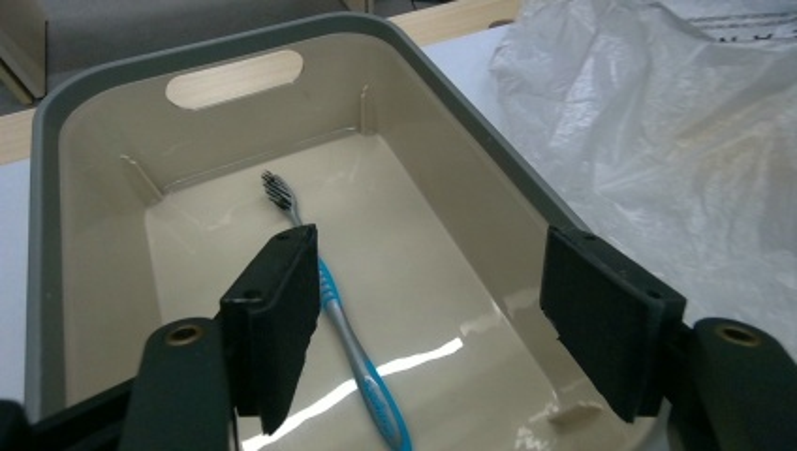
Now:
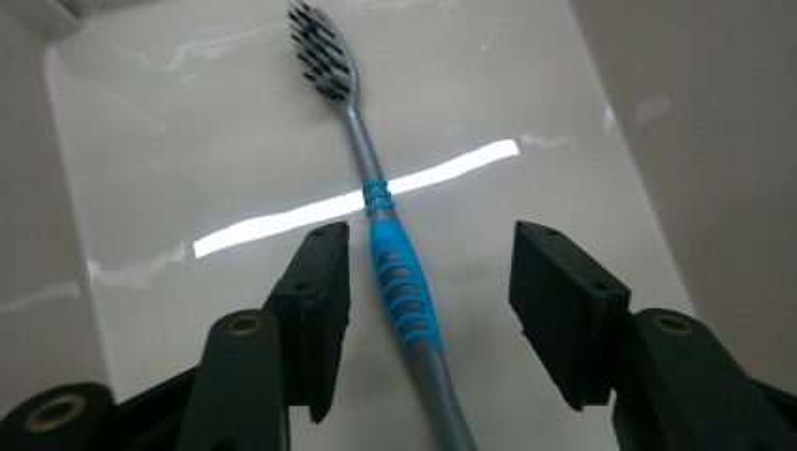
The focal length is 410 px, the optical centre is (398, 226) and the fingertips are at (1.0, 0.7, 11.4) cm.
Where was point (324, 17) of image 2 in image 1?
[278, 177]
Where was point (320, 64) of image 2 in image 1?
[276, 193]
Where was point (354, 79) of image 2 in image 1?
[293, 199]
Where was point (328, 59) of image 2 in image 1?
[279, 191]
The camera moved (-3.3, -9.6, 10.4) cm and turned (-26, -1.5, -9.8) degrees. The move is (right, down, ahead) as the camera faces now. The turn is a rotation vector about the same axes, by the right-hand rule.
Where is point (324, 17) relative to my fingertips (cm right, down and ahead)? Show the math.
Match in image 1: (278, 177)
Lens distortion: small
Without the rotation = (278, 177) rotated by (26, 1.5, 9.8) degrees = (298, -61)
Parallax in y = -61 - 17 = -78 px
Pixels from centre = -61 - 226 = -287 px
Depth = (focal length * move down - pixels from centre * move ahead) / parallax = (410 * (-9.6) - (-287) * 10.4) / (-78) = (-3936 - (-2984.8)) / (-78) = -951.2 / (-78) = 12.2 cm
Right of the camera = (x - centre x) * depth / focal length = (324 - 398) * 12.2 / 410 = -2.2 cm
Down from the camera = (y - centre y) * depth / focal length = (17 - 226) * 12.2 / 410 = -6.2 cm
Offset = (right, down, depth) - fingertips = (-2.2, -6.2, 12.2) - (1.0, 0.7, 11.4) = (-3.2, -6.9, 0.8) cm
Between the fingers? no
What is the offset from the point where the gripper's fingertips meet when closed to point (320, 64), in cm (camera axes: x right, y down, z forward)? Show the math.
Match in image 1: (276, 193)
Lens distortion: small
Without the rotation = (276, 193) rotated by (26, 1.5, 9.8) degrees = (294, -39)
Parallax in y = -39 - 64 = -103 px
Pixels from centre = -39 - 226 = -265 px
Depth = (focal length * move down - pixels from centre * move ahead) / parallax = (410 * (-9.6) - (-265) * 10.4) / (-103) = (-3936 - (-2756)) / (-103) = -1180 / (-103) = 11.5 cm
Right of the camera = (x - centre x) * depth / focal length = (320 - 398) * 11.5 / 410 = -2.2 cm
Down from the camera = (y - centre y) * depth / focal length = (64 - 226) * 11.5 / 410 = -4.5 cm
Offset = (right, down, depth) - fingertips = (-2.2, -4.5, 11.5) - (1.0, 0.7, 11.4) = (-3.2, -5.2, 0.1) cm
Between the fingers? no
